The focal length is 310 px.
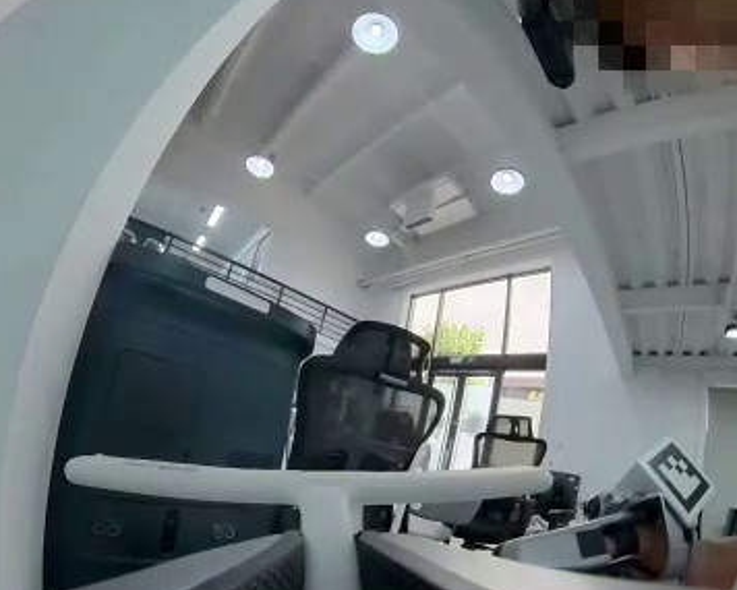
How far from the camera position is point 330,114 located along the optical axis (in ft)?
15.784

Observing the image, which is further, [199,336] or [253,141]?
[253,141]

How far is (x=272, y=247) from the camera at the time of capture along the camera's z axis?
19.771 feet

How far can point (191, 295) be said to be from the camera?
1.704ft

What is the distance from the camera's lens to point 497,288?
19.575 feet

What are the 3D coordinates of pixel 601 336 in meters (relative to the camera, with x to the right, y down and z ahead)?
(3.403, 0.421, 4.116)

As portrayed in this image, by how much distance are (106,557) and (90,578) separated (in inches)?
2.00

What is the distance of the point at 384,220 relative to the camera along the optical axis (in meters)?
6.681

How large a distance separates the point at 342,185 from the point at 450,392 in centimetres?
441.4

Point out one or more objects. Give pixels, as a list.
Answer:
- squeegee [179, 473]

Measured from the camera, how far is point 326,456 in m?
0.849

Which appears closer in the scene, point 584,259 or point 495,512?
point 495,512

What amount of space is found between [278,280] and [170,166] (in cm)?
290.4

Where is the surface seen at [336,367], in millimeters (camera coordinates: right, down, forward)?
(-90, 204, 868)

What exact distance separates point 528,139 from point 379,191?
4701 mm

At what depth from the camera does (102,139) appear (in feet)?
0.704

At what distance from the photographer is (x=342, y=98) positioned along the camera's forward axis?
4532 millimetres

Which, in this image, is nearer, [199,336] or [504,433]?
[199,336]
